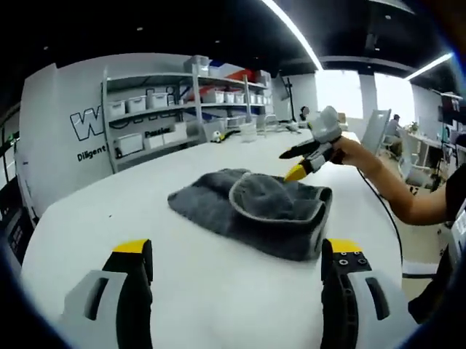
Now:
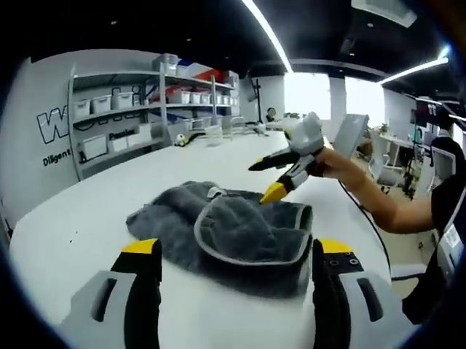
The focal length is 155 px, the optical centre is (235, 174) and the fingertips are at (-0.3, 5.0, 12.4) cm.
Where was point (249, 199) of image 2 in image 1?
[276, 179]
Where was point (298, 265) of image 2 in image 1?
[311, 226]
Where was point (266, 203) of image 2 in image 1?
[289, 181]
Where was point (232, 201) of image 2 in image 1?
[261, 177]
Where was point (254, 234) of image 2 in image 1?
[276, 200]
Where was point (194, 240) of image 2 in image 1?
[228, 203]
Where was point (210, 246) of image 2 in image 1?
[241, 206]
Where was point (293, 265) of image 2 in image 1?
[307, 224]
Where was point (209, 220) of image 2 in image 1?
[241, 188]
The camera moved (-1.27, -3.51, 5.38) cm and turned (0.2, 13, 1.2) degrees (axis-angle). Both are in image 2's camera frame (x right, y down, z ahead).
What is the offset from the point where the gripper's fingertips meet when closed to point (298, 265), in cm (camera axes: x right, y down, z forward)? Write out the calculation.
Match in image 1: (311, 226)
Lens distortion: too large to triangulate
Depth by eye ≈ 14.1 cm
Right of the camera ≈ 7.0 cm
Down from the camera ≈ 10.3 cm
Offset = (right, down, depth) − fingertips = (7.0, 10.3, 14.1) − (-0.3, 5.0, 12.4) = (7.3, 5.3, 1.7) cm
If I closed now, would that point be between the fingertips? no
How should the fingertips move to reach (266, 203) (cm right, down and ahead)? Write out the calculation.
Match in image 1: (289, 181)
Lens distortion: small
Without the rotation = (289, 181) rotated by (-0.2, -13, -1.2) degrees = (252, 180)
Disparity in y = 180 − 203 = -23 px
Pixels from centre = 180 − 174 = 6 px
Depth = (focal length × move down − pixels from centre × move ahead) / disparity = (155 × (-3.51) − 6 × 5.38) / (-23) = (-544.05 − 32.28) / (-23) = -576.33 / (-23) = 25.1 cm
Right of the camera ≈ 5.2 cm
Down from the camera ≈ 4.9 cm
Offset = (right, down, depth) − fingertips = (5.2, 4.9, 25.1) − (-0.3, 5.0, 12.4) = (5.5, -0.1, 12.7) cm
If I closed now, would that point be between the fingertips? no
